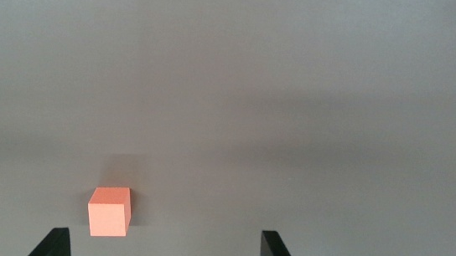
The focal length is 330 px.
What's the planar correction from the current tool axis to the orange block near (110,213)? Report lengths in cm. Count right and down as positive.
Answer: -11.9, 14.3
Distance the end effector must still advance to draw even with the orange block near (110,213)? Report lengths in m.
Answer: 0.365
